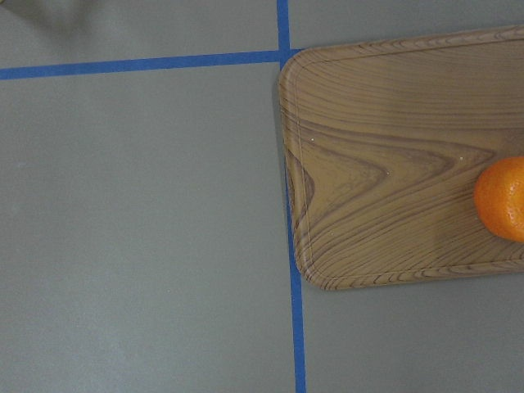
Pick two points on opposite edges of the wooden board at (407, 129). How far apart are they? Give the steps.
Physical span ≈ 21.0 cm
Edge pixels: (399, 40), (423, 279)
Span in pixels = √((423 - 399)² + (279 - 40)²) = 240 px
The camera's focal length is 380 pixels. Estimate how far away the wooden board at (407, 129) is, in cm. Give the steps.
Distance from the camera = focal length · physical span / span in pixels = 380 · 21.0 / 240 = 33.2 cm
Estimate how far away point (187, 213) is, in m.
0.353
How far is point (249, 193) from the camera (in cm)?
35.0
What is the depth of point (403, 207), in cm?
33.6
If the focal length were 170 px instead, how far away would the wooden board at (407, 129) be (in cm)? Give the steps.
Distance from the camera = focal length · physical span / span in pixels = 170 · 21.0 / 240 = 14.9 cm
